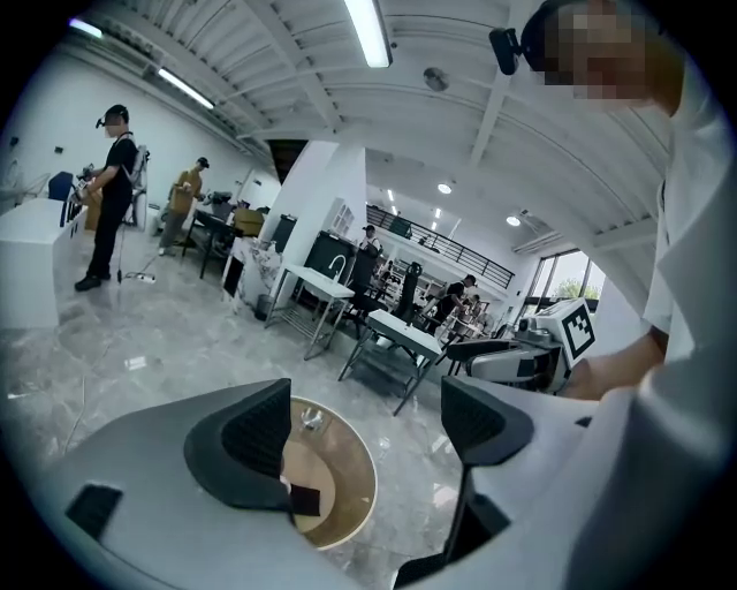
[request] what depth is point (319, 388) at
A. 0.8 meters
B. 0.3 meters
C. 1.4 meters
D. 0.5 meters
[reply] C
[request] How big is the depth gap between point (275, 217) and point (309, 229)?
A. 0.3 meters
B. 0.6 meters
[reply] A
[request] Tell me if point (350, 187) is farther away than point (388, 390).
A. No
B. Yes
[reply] B
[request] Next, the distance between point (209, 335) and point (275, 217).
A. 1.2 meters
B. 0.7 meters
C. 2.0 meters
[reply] C
